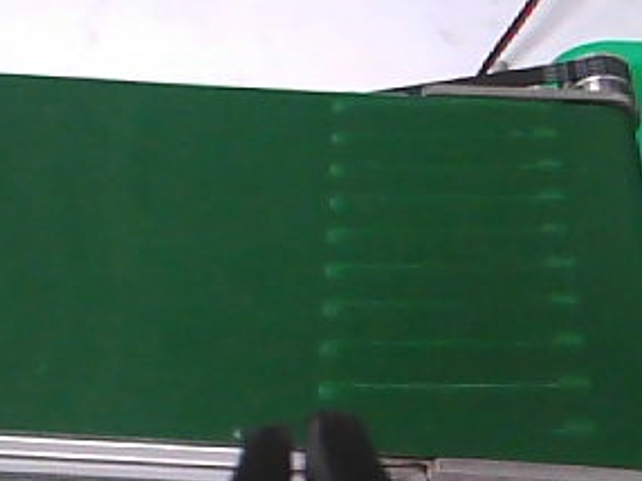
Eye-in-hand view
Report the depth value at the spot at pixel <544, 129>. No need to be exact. 0.40 m
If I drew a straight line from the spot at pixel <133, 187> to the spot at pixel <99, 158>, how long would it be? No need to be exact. 0.02 m
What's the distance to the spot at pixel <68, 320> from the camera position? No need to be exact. 0.34 m
